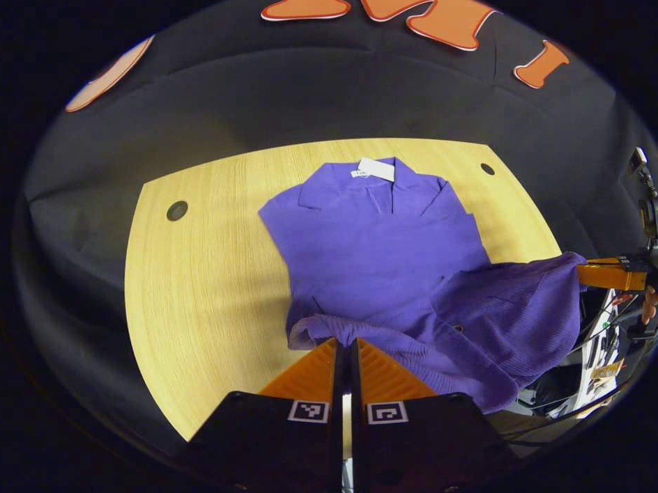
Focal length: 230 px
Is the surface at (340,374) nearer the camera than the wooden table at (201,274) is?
Yep
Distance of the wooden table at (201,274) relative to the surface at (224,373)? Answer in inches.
Somewhere around 6.5in.
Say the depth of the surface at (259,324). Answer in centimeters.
27.0cm, roughly.
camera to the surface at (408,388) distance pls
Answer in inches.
Around 2.9in.
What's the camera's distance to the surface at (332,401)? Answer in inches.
Approximately 2.7in.
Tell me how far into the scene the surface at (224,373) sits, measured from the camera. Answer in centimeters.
The depth is 23.6cm.
